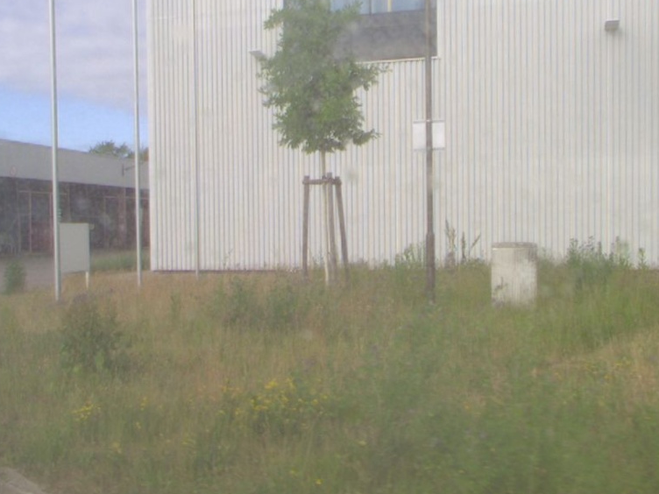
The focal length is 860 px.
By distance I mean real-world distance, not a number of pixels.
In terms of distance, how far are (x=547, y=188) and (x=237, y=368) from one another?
16.0 meters

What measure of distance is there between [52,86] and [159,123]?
10521mm

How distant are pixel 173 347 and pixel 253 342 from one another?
1032mm

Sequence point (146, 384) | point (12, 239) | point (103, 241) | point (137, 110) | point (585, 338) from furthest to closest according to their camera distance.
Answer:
1. point (103, 241)
2. point (12, 239)
3. point (137, 110)
4. point (585, 338)
5. point (146, 384)

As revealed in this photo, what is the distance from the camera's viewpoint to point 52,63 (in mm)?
14490

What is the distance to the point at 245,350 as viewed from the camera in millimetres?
8757

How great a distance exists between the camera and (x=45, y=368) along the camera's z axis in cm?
836

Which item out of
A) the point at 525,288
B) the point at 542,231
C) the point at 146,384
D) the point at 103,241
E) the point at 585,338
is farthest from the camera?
the point at 103,241

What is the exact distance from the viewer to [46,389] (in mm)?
7201

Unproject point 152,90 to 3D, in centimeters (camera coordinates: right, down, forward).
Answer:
(-520, -442, 2494)

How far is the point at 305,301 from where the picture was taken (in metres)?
11.4

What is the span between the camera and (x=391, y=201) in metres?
23.5

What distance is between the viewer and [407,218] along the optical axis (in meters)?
23.4

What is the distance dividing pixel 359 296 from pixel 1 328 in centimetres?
492

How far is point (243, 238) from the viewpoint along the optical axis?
24.4m

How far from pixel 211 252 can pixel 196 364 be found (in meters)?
16.4

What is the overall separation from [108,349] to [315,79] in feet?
25.1

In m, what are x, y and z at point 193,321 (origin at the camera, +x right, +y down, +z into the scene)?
(-1.73, 0.89, 10.75)

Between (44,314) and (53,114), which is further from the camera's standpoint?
(53,114)

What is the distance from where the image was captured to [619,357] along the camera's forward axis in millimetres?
8467

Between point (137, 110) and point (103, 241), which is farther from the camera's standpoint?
point (103, 241)

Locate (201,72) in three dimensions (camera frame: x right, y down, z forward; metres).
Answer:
(-3.75, -4.85, 24.63)

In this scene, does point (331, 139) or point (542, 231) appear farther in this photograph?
point (542, 231)
